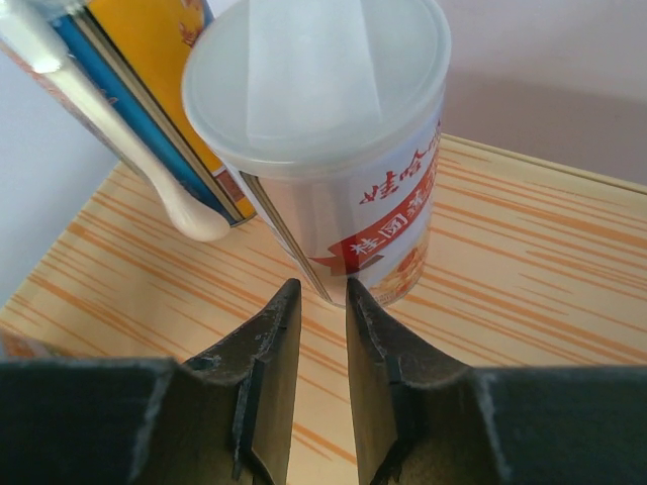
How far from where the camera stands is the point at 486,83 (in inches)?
14.53

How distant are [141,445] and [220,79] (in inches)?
3.42

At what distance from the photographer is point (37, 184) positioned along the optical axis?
2.063 feet

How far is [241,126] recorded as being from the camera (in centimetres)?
9.0

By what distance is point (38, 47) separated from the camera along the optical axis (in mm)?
100

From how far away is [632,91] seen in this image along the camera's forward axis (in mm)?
318

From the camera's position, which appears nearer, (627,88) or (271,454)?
(271,454)

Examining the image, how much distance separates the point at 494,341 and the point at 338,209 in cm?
10.6

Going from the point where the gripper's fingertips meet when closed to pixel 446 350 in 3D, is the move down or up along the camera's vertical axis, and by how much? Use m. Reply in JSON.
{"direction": "down", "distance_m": 0.030}

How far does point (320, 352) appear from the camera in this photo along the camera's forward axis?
0.181m

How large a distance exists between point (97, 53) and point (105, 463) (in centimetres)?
11.7

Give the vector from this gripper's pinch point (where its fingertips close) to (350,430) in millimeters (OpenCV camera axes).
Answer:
(12, 62, 15)

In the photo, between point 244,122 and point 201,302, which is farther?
point 201,302

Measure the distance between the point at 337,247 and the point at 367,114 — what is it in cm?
5.2

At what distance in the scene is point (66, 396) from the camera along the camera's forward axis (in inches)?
1.27

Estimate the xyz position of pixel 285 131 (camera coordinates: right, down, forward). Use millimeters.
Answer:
(-9, -25, 88)

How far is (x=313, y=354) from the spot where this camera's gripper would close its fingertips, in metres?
0.047

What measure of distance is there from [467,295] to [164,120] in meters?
0.146

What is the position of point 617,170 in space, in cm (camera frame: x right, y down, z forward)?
(29.5, -7.3, 39.6)

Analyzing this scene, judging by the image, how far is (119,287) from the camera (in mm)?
211

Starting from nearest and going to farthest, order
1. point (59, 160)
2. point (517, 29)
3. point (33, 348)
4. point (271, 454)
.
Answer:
1. point (271, 454)
2. point (33, 348)
3. point (517, 29)
4. point (59, 160)

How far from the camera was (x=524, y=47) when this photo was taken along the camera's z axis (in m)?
0.323

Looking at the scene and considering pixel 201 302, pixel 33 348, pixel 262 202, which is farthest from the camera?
pixel 201 302

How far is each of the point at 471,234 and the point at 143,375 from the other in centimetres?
18.1

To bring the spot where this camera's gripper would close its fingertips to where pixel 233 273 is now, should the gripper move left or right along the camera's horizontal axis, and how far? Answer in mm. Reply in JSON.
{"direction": "left", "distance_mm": 47}

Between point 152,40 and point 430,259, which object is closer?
point 152,40

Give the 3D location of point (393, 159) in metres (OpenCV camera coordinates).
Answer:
(0.016, -0.020, 0.095)
